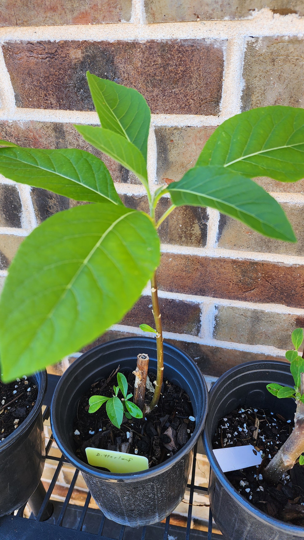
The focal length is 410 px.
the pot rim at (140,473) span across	6.1 inches
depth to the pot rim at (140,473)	15.6 inches
